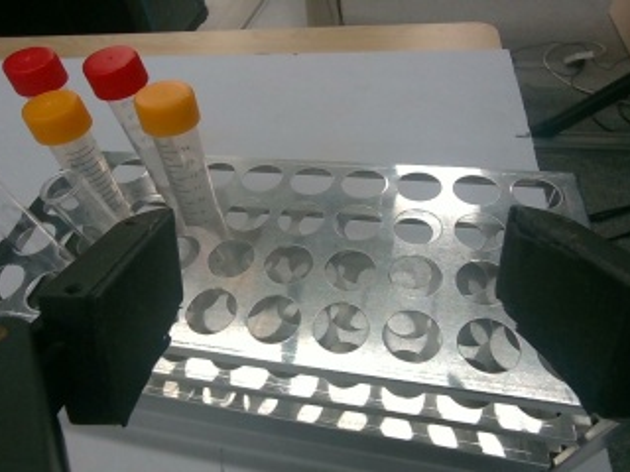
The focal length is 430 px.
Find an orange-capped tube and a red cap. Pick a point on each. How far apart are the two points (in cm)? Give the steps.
Orange-capped tube: at (56, 113), depth ≈ 15.1 cm
Red cap: at (113, 65), depth ≈ 15.5 cm
Gap in the image plane ≈ 2.6 cm
Depth gap = 15.5 - 15.1 = 0.4 cm
Total distance = sqrt(gap in the image plane^2 + depth gap^2) = sqrt(2.6^2 + 0.4^2) = 2.6 cm
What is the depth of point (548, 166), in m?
1.283
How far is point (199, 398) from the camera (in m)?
0.203
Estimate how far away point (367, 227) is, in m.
0.169
